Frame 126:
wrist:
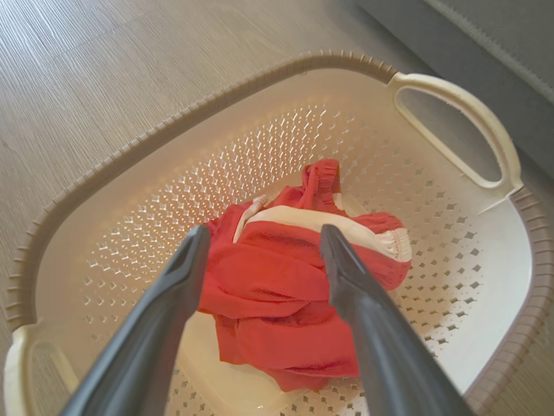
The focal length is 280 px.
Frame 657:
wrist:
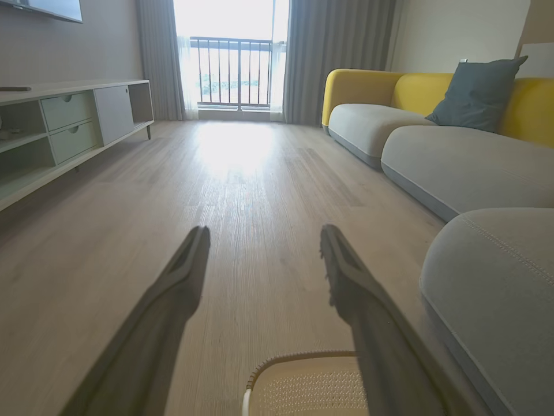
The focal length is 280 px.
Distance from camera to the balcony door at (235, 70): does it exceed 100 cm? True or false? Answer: true
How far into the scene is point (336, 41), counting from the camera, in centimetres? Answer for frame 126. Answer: 45.2
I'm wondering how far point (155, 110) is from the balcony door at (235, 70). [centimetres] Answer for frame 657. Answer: 109.8
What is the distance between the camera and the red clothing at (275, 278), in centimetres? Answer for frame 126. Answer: 21.5
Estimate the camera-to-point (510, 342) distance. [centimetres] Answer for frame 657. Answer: 47.2
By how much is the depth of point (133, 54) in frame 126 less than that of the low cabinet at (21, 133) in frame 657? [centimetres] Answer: 66.2
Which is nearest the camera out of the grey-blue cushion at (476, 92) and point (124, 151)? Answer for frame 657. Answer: grey-blue cushion at (476, 92)
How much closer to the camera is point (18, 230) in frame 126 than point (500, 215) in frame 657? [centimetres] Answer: 27.1
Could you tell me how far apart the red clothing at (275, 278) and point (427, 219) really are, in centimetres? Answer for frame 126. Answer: 14.1
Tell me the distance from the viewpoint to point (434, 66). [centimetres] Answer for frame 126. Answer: 33.4
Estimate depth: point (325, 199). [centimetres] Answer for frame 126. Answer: 27.0
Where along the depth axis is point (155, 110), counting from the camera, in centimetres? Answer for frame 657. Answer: 331.1
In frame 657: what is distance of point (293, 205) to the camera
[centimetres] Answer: 139.7
